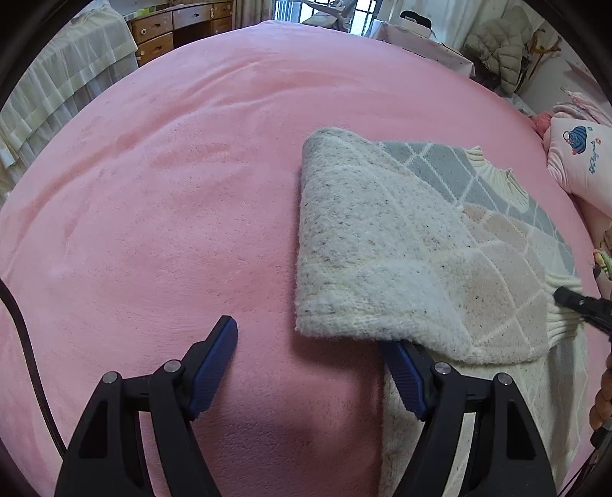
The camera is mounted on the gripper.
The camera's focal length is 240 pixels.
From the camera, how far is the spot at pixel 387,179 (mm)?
143

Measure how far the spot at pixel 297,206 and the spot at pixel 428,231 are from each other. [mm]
91

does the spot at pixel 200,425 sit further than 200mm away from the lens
no

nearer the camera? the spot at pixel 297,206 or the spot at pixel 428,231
spot at pixel 428,231

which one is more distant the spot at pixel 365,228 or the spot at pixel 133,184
spot at pixel 133,184

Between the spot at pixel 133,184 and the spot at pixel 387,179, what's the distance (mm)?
198

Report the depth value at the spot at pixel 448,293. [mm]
123

